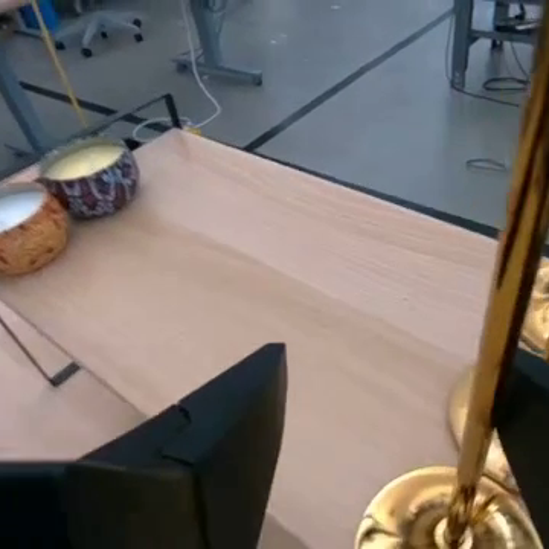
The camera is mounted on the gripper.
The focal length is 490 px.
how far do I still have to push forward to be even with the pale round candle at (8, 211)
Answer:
0.200 meters
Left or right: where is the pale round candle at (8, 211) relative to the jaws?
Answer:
left
